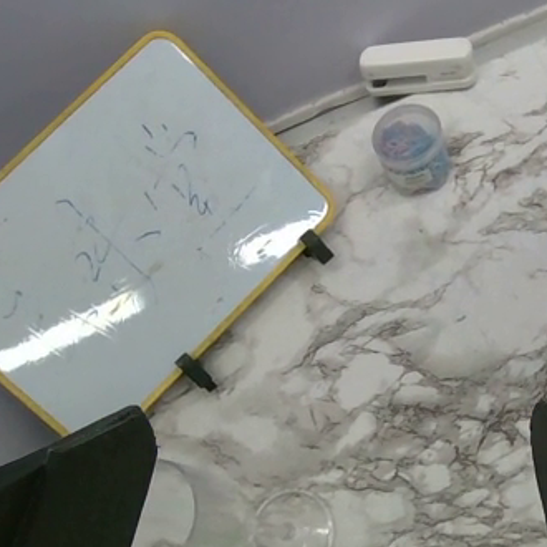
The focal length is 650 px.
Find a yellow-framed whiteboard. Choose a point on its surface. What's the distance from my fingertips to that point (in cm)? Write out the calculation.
Where the fingertips would meet: pixel (340, 418), depth ≈ 14.9 cm
Yellow-framed whiteboard: pixel (125, 237), depth ≈ 52.9 cm
Forward = object depth - fingertip depth = 52.9 - 14.9 = 38.0 cm
Right of the fingertips ≈ -19.5 cm
Down from the fingertips ≈ -9.9 cm
Straight-line distance = sqrt(forward^2 + right^2 + down^2) = sqrt(38.0^2 + (-19.5)^2 + (-9.9)^2) = 43.8 cm
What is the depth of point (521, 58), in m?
0.599
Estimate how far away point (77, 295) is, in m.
0.524
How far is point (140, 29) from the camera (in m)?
0.520
